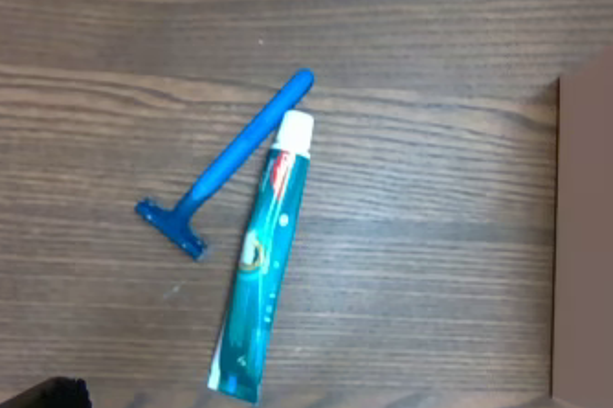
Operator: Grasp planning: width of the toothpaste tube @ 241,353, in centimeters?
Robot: Approximately 2.3 centimeters.
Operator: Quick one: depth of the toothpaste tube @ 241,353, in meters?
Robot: Approximately 0.285 meters.
